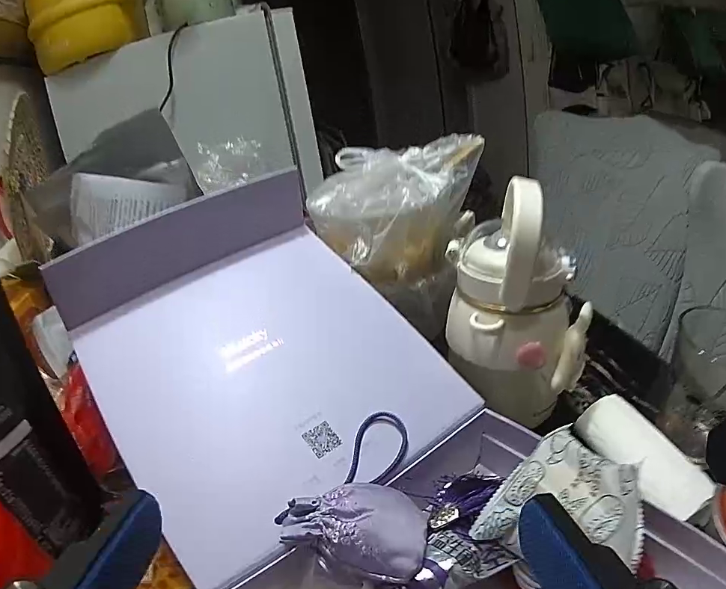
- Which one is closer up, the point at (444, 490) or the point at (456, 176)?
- The point at (444, 490).
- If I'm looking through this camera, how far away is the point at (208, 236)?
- About 34.9 cm.
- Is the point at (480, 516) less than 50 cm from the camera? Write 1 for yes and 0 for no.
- 1
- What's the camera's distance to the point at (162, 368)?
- About 28.5 cm.
